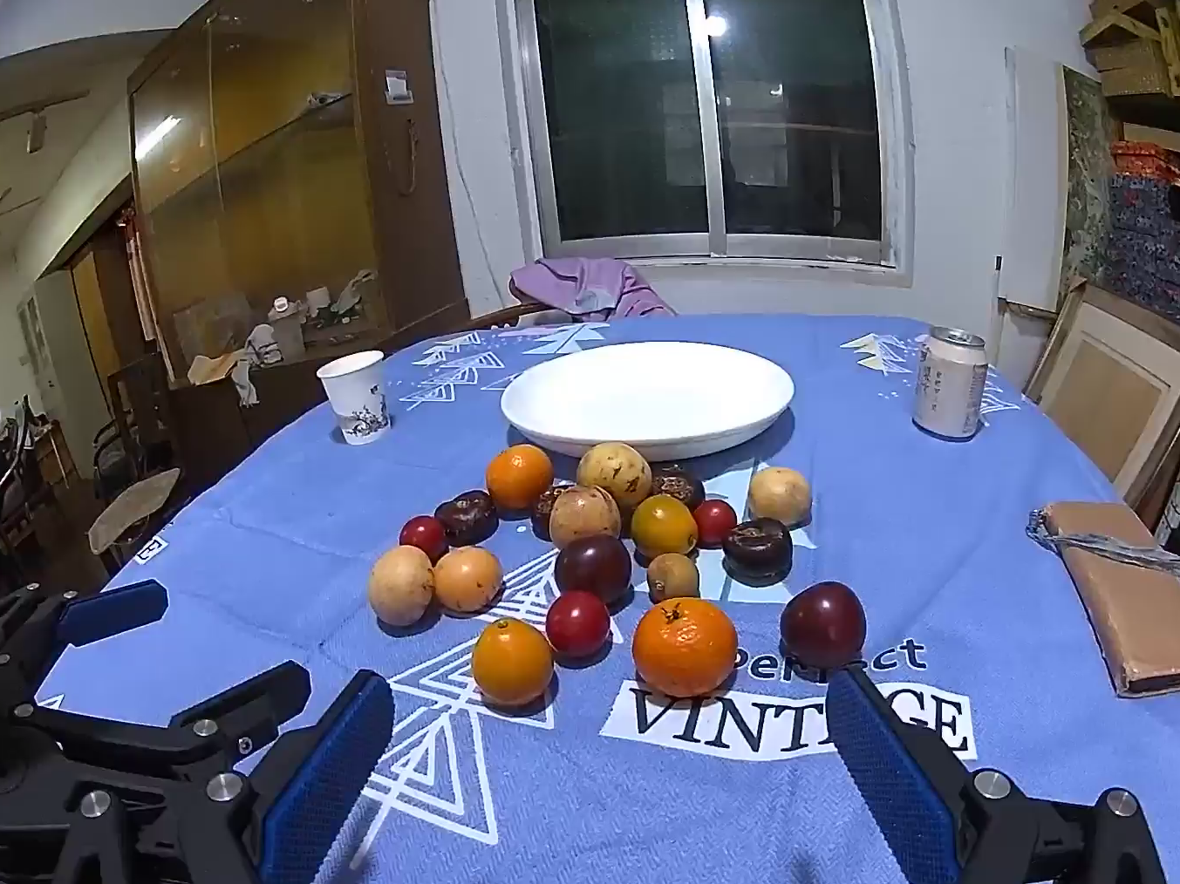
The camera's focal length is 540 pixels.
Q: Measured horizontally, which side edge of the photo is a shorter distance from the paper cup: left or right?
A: Left
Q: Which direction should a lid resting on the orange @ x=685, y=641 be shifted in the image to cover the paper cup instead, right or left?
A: Left
